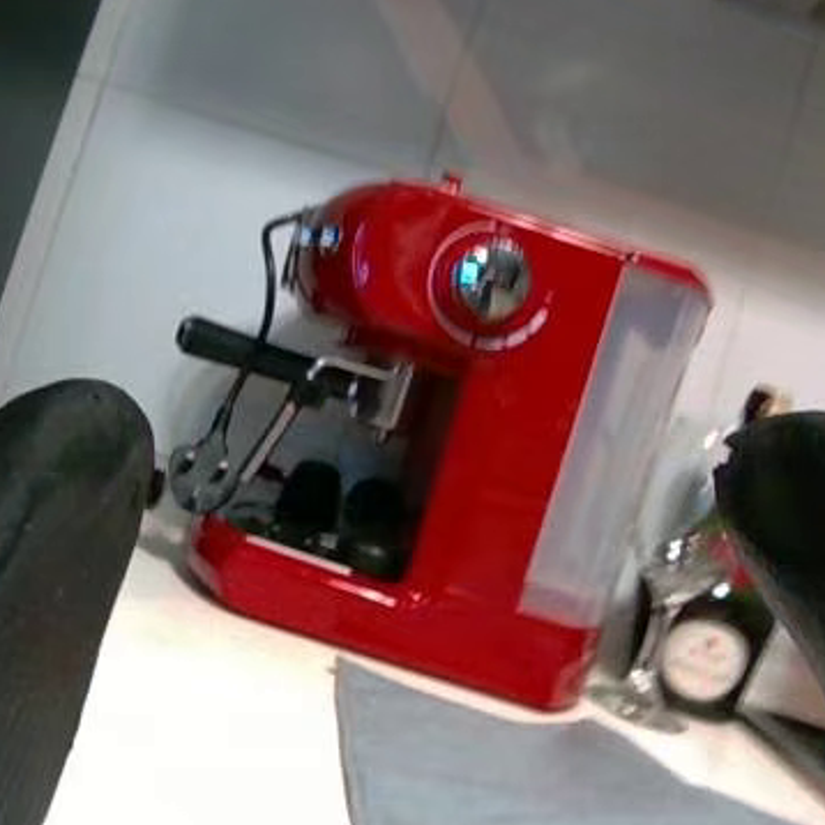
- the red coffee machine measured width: 32.0 centimetres.
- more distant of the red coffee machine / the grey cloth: The red coffee machine.
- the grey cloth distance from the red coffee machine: 28.2 centimetres.
